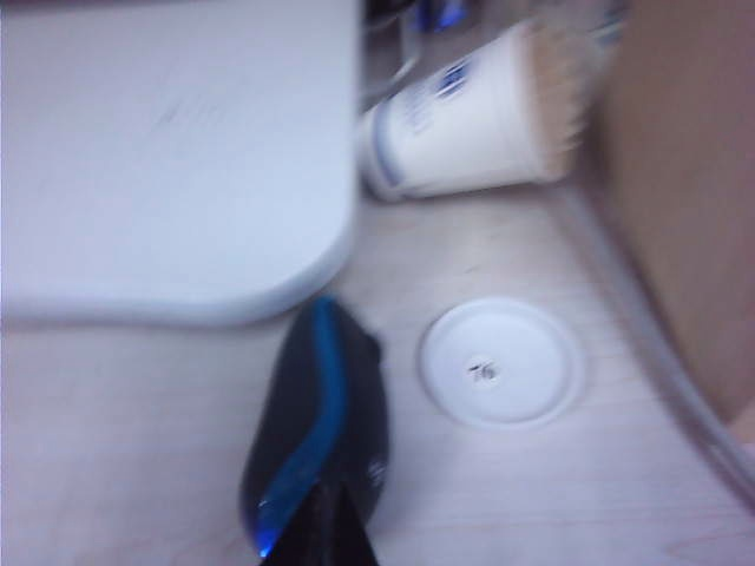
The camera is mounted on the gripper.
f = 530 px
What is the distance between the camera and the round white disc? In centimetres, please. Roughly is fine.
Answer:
24 cm
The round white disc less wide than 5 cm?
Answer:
no
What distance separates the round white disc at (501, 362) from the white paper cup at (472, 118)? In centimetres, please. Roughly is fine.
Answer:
11 cm
